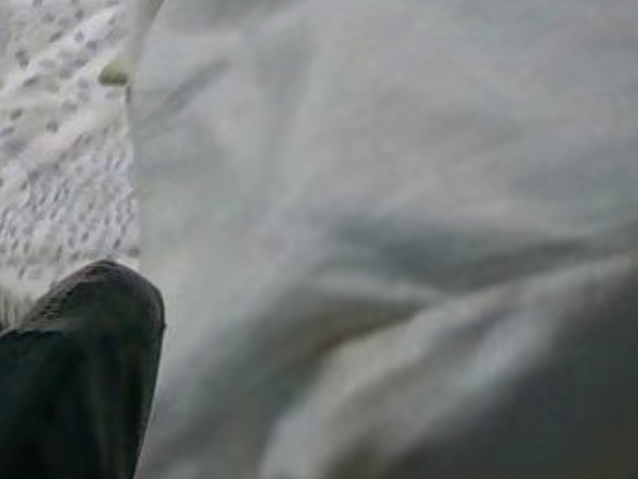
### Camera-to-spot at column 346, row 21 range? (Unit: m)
0.189 m

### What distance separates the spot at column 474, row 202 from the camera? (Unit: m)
0.143 m

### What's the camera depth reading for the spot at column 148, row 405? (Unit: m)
0.098 m

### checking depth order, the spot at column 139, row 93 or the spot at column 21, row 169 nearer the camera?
the spot at column 139, row 93

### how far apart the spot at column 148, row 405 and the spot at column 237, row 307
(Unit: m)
0.054 m

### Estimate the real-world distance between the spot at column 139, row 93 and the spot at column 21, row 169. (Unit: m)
0.126 m

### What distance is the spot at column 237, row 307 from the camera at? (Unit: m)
0.152 m

